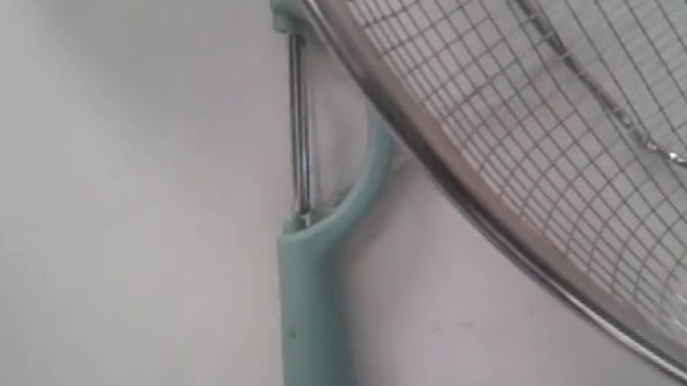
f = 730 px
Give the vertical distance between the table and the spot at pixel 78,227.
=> 0.0 centimeters
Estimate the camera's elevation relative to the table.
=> 20.9 centimeters
